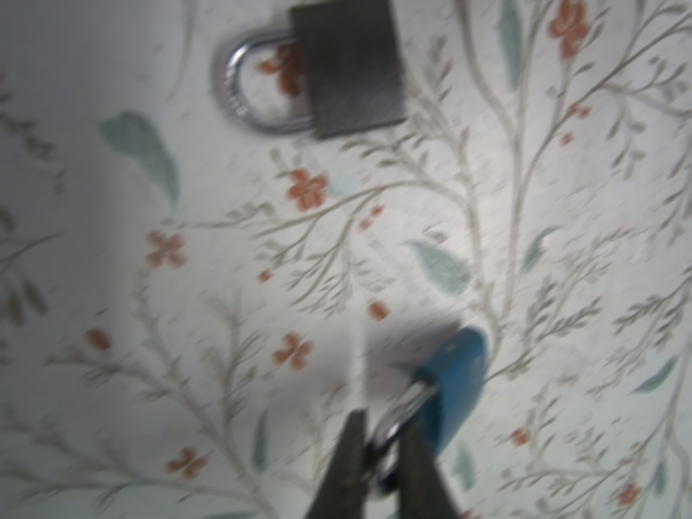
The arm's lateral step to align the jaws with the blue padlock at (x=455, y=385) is 26 millimeters to the right.
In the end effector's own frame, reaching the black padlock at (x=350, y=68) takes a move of 8 millimeters to the left, 96 millimeters up and 36 millimeters forward.
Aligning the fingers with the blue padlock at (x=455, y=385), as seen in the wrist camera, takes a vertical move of 7 millimeters up.
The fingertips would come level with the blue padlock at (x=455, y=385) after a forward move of 9 millimeters.
